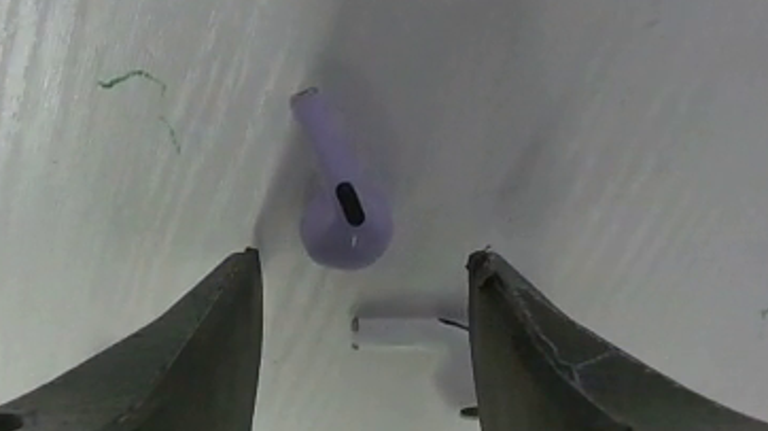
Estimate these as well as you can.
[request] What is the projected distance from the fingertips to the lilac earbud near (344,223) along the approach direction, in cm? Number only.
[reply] 0.7
